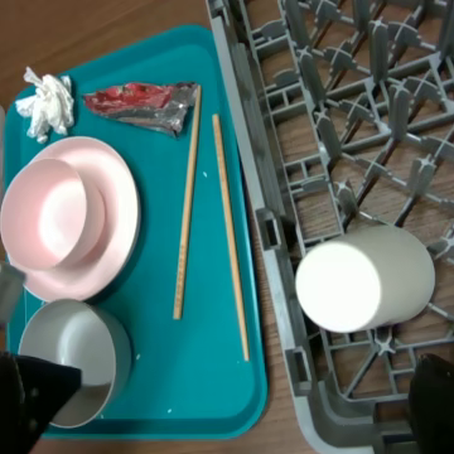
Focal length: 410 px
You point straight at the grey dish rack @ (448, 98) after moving 18.5 centimetres right and 2.8 centimetres up.
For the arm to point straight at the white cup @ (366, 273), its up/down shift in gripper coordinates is 5.3 centimetres down.
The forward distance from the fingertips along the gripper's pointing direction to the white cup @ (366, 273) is 13.4 centimetres.
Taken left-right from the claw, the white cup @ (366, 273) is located 8.8 centimetres right.
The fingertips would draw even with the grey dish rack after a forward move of 26.5 centimetres.
